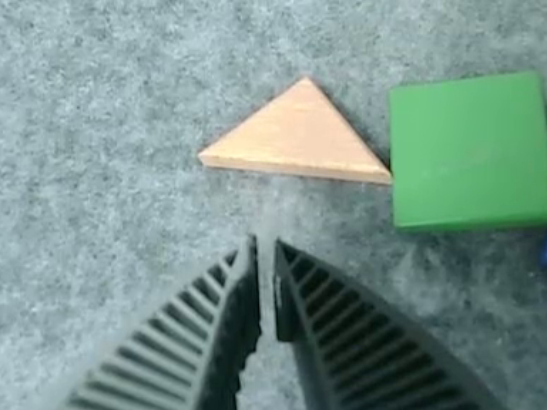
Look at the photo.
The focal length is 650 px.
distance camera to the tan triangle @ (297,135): 0.168 m
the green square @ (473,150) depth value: 0.150 m
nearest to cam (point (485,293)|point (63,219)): point (485,293)
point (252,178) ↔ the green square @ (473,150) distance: 0.060 m
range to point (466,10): 0.171 m
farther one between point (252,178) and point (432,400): point (252,178)
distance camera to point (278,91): 0.180 m
